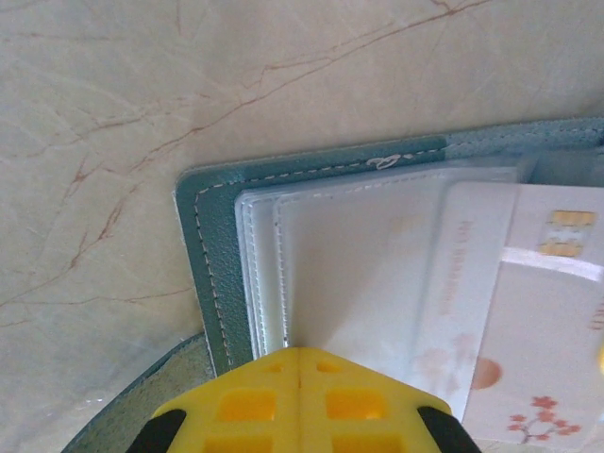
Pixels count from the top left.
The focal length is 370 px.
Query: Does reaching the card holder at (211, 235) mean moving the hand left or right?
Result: Left, I think.
